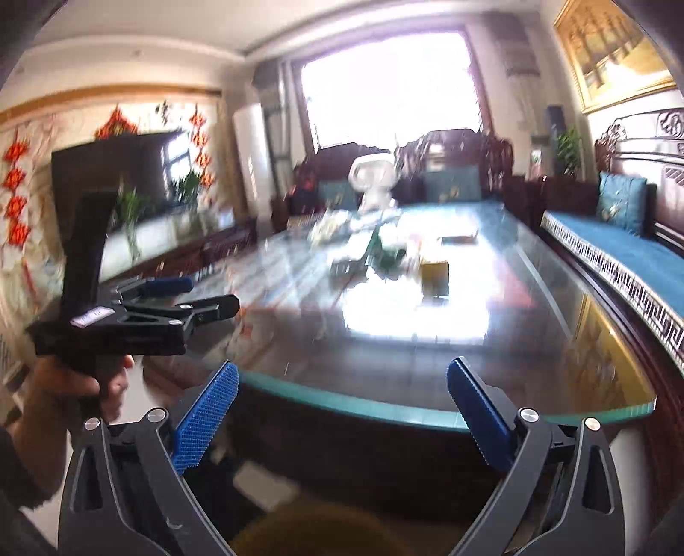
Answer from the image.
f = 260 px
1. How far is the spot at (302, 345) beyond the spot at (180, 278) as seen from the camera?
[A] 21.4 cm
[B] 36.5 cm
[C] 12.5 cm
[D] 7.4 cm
D
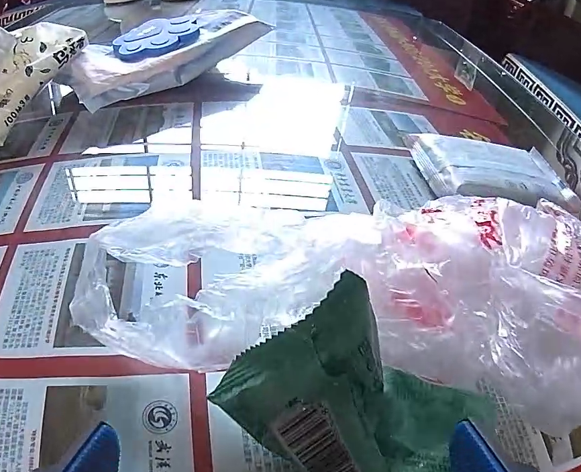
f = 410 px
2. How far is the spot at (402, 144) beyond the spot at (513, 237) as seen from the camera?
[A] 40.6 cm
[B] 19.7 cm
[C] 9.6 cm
B
